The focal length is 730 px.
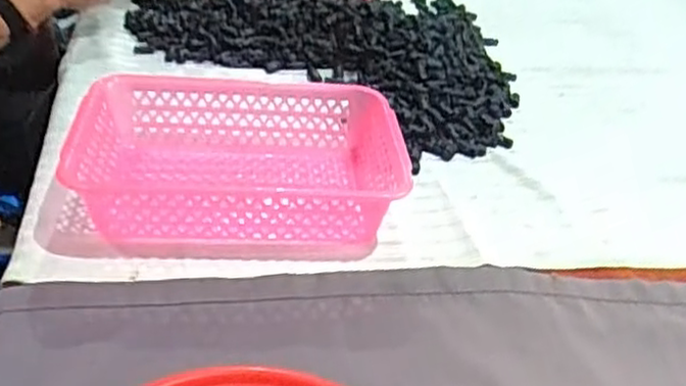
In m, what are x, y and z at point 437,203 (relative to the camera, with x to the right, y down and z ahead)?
(0.099, 0.011, 0.764)

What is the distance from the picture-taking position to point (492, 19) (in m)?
1.257

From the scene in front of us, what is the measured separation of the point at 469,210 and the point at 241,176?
247 millimetres

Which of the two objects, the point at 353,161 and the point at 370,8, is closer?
the point at 353,161

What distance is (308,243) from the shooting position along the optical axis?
0.684 metres

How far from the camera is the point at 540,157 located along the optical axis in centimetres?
86.8

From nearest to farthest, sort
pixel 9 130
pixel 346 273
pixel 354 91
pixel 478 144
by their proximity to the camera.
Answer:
pixel 346 273, pixel 354 91, pixel 478 144, pixel 9 130

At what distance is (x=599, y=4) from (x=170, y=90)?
90.8 cm

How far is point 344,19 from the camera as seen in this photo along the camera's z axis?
3.468ft

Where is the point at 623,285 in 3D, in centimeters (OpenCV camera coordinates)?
(26.5, 8.7, 68.6)

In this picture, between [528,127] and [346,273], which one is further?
[528,127]

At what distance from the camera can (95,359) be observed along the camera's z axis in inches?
21.66

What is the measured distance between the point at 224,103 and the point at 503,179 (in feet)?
1.063

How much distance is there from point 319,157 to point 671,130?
47.9cm

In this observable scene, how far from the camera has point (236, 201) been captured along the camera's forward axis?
630 mm

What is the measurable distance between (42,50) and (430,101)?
57.3 cm

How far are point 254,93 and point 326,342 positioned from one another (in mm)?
325

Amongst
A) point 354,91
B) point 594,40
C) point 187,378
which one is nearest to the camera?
point 187,378

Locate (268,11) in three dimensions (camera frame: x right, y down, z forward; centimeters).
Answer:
(-11.1, -27.2, 108.7)

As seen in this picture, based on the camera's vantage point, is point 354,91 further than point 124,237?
Yes

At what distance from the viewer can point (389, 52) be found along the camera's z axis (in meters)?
1.004

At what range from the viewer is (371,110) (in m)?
0.771

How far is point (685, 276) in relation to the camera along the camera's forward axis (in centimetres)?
70.8
